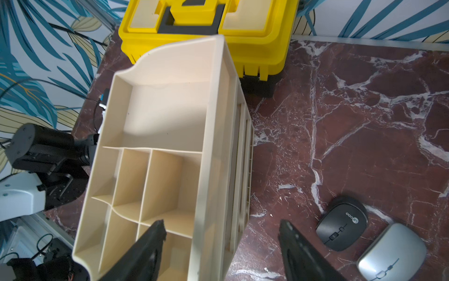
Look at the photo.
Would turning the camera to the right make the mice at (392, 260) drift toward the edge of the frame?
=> no
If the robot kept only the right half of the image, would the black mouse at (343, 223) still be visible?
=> yes
